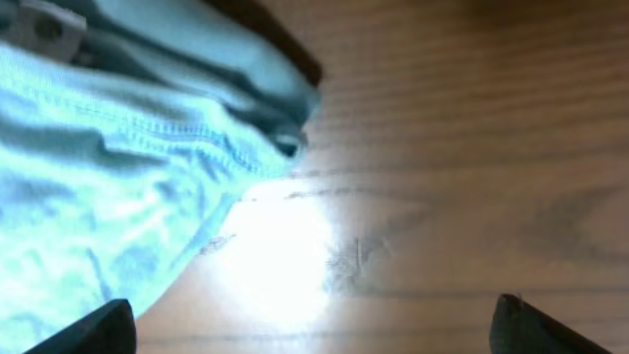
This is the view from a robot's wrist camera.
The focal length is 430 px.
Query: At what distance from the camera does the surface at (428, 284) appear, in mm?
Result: Its depth is about 200mm.
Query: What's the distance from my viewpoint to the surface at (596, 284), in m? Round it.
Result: 0.20m, roughly.
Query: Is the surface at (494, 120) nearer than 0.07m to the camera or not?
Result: No.
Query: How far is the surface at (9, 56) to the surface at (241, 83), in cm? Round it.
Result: Around 8cm, point to point.
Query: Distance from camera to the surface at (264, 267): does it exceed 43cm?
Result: No.
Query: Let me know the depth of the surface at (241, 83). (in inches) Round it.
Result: 6in.
